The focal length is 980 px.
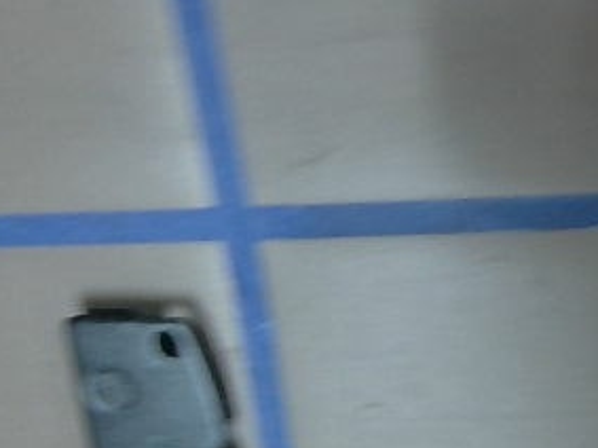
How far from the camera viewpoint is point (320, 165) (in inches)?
10.33

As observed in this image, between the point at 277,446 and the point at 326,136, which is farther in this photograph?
the point at 277,446

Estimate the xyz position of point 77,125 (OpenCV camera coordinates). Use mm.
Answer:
(-59, -26, 272)

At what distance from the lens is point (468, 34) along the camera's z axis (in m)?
0.242

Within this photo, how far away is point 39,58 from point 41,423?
0.113 m

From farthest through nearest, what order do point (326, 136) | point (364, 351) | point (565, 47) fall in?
point (364, 351) → point (326, 136) → point (565, 47)

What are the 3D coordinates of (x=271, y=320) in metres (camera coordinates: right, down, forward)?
(-0.008, 0.027, 0.282)

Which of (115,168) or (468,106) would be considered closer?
(468,106)

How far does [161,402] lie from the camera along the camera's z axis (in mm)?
288

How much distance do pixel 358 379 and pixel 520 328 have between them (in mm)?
50

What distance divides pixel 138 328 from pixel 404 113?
97 millimetres

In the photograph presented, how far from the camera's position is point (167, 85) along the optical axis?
0.263m

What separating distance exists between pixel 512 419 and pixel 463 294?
42 millimetres

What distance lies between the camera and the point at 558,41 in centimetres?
23.8

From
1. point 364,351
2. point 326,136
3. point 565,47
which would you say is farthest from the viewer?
point 364,351

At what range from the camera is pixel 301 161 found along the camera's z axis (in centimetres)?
26.3

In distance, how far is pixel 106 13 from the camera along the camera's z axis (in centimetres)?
25.9

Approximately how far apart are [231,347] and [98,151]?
0.219ft

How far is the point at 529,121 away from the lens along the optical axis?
0.247m

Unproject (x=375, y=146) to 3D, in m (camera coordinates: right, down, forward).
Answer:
(0.020, -0.020, 0.258)

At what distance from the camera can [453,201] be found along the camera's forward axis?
25.9 cm

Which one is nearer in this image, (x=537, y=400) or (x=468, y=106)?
(x=468, y=106)

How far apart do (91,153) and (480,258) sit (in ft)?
0.357
